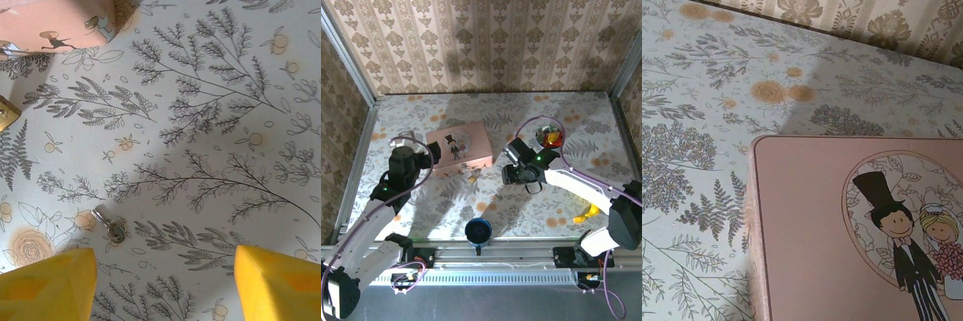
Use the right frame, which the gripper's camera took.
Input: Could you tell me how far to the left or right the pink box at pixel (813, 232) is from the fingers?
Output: Right: 0.3 cm.
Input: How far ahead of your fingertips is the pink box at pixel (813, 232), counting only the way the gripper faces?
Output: 11.7 cm.
